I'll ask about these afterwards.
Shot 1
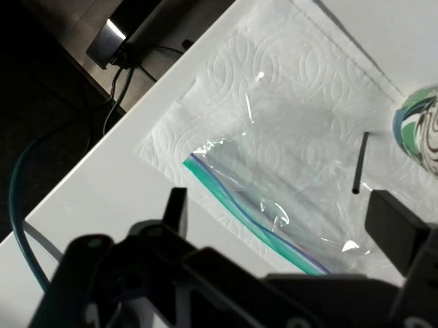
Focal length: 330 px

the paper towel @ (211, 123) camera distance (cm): 28.9
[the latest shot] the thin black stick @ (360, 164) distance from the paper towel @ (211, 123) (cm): 13.1
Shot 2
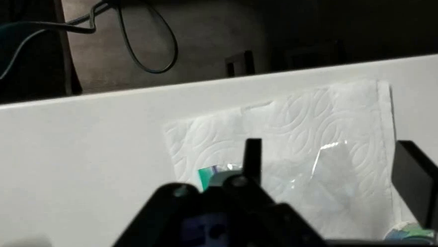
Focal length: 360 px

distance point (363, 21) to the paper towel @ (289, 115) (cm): 100.8
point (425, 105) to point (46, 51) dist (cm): 108.0
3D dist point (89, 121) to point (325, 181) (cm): 19.5
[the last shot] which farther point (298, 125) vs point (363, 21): point (363, 21)
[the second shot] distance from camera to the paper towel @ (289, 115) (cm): 29.2
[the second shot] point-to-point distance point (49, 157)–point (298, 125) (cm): 19.1
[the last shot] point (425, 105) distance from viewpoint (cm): 30.5
